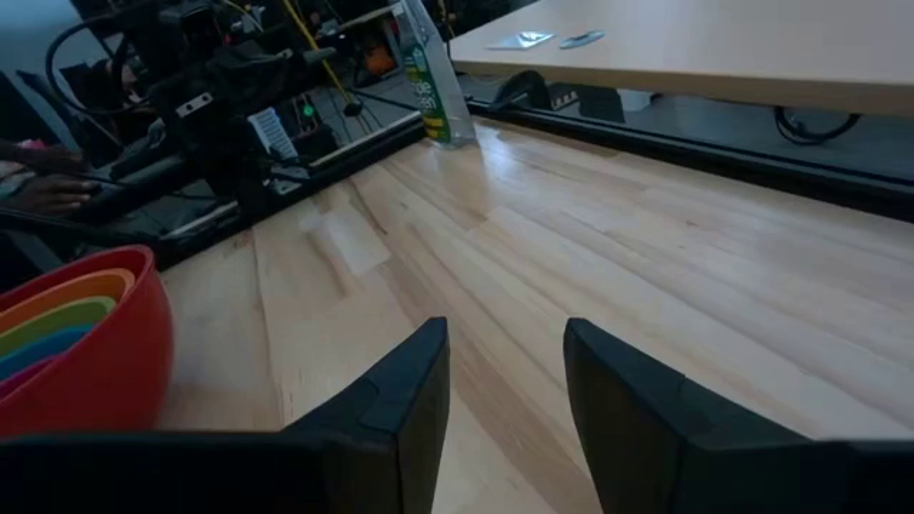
<question>Right or left: which way to slide the gripper toward the red bowl at (86, 350)?</question>
<answer>left</answer>
<question>How far must the jaws travel forward to reach the level of the red bowl at (86, 350) (centimetres)? Number only.</question>
<answer>14.7</answer>
<question>Estimate the vertical offset, in the tool frame, from the end-effector axis to the red bowl at (86, 350). [centimetres] Number only. Count up as positive.</question>
<answer>-9.6</answer>
